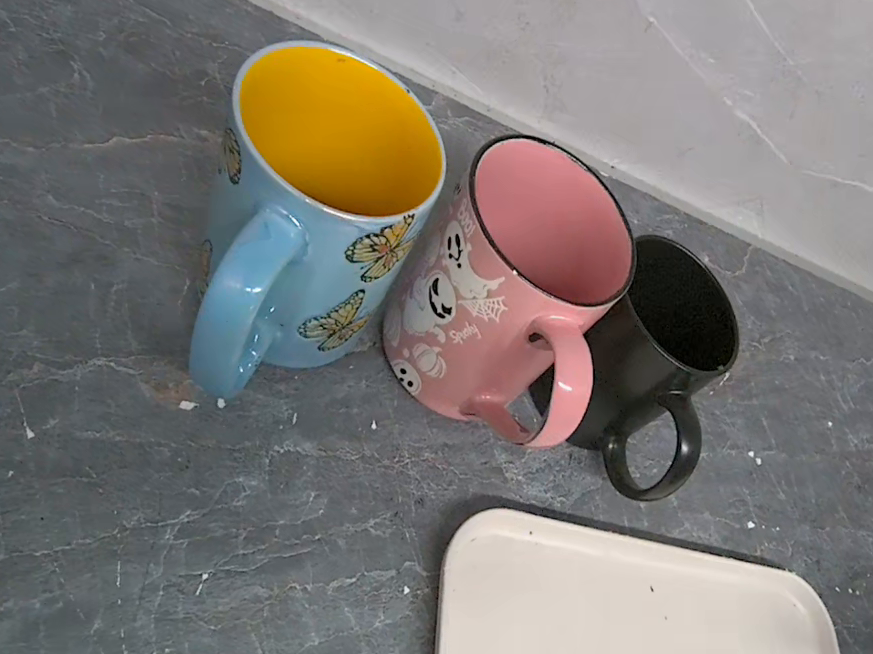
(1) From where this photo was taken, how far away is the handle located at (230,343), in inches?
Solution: 9.5 in
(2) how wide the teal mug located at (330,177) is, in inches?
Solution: 3.2 in
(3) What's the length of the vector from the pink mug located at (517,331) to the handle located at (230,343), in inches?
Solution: 4.6 in
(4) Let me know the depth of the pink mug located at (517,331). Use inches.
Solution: 11.5 in
